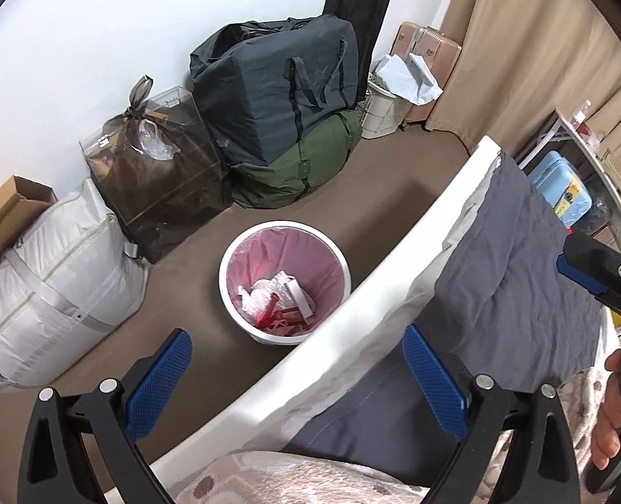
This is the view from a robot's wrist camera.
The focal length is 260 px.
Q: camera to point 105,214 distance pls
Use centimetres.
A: 35.9 centimetres
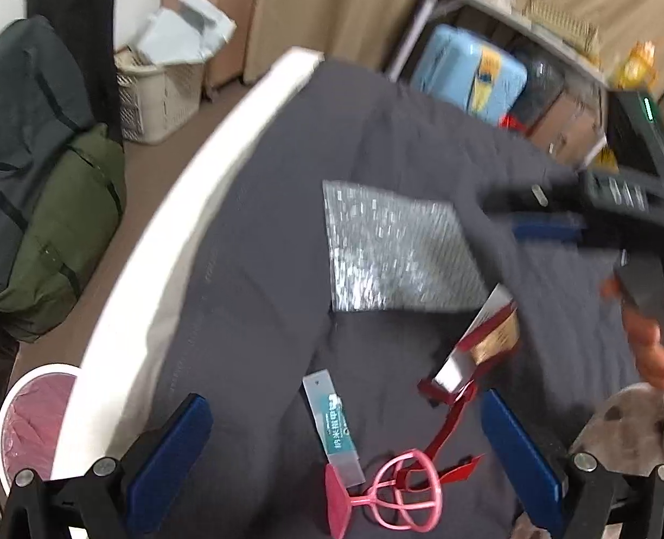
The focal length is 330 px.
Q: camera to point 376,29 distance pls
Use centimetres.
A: 117.6 centimetres
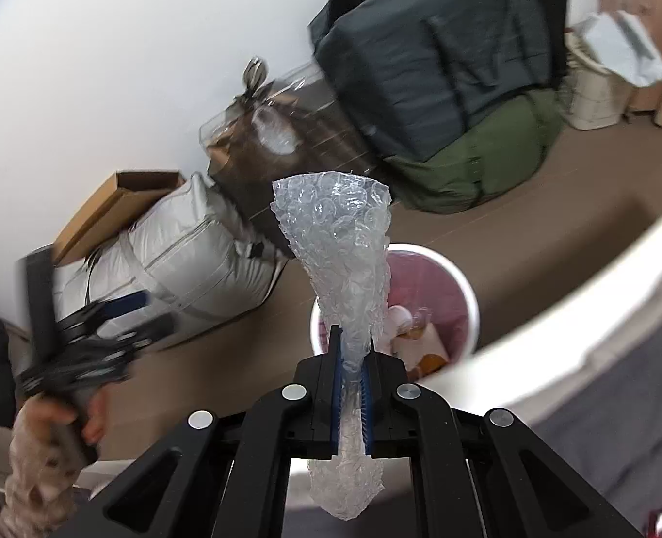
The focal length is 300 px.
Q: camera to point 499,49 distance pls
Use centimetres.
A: 40.8 centimetres
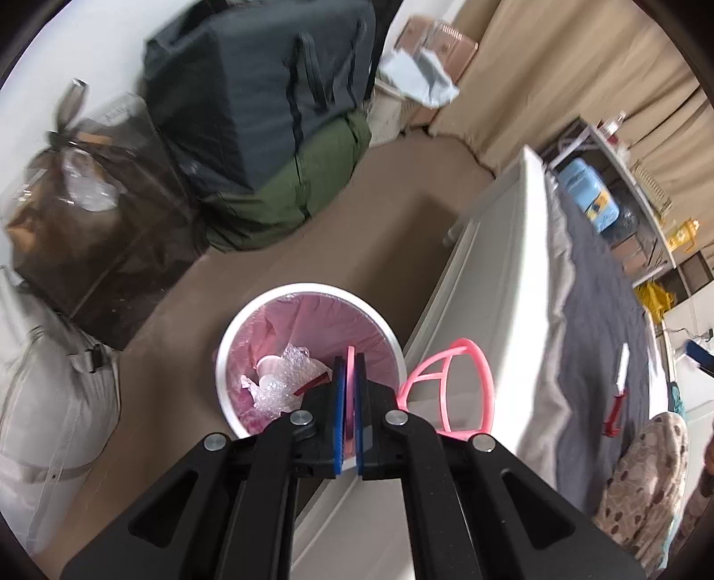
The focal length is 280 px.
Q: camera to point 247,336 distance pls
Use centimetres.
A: 34.6 centimetres
